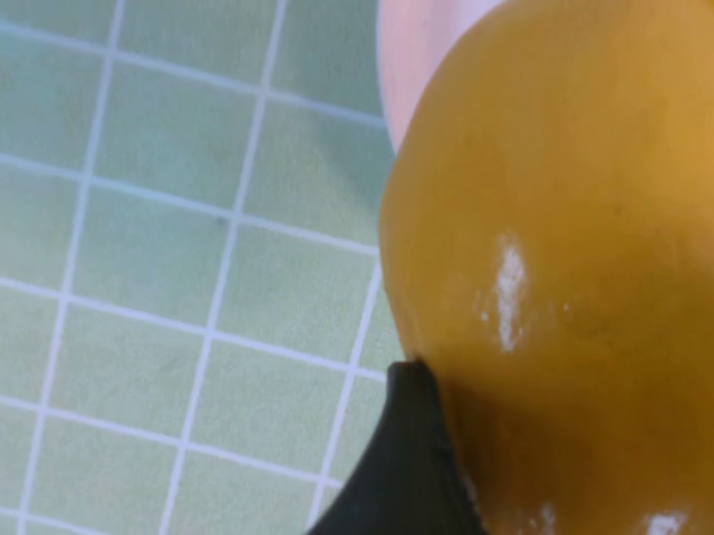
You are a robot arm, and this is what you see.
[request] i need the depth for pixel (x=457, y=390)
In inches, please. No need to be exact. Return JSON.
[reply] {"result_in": 4}
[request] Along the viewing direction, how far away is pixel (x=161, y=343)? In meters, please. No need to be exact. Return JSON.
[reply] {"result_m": 0.22}
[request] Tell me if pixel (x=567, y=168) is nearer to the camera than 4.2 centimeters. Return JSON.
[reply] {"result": false}
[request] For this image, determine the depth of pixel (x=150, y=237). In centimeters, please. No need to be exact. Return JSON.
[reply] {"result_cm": 22}
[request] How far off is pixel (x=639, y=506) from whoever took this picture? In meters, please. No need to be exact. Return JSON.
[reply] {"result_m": 0.09}
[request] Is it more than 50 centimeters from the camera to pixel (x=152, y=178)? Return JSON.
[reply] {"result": false}
